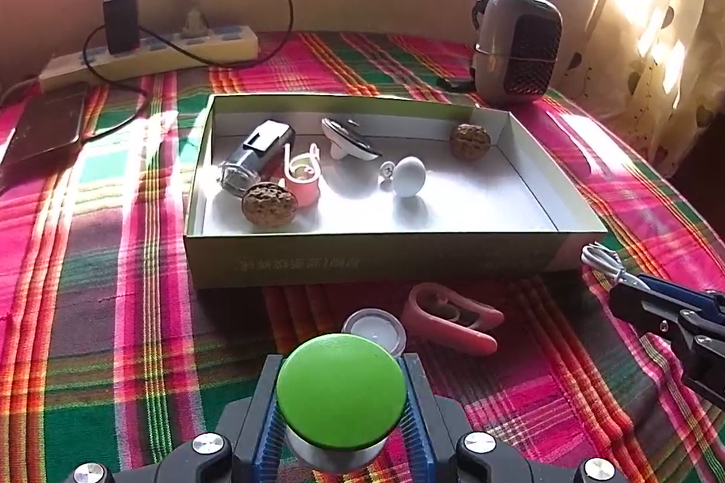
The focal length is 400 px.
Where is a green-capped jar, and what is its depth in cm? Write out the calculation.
Position in the image: (339, 394)
Opposite edges: (276, 392), (406, 392)
Size in pixels = 406 - 276 = 130 px
Physical size ~ 3.3 cm
Distance from the camera = focal length * physical size / size in pixels = 400 * 3.3 / 130 = 10.2 cm
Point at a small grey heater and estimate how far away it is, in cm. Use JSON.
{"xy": [518, 41], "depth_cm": 34.9}
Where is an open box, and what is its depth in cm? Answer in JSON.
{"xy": [381, 257], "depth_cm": 19.3}
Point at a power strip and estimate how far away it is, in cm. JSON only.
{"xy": [158, 53], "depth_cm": 36.2}
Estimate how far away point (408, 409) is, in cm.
9.7
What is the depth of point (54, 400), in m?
0.14
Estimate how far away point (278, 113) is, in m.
0.28
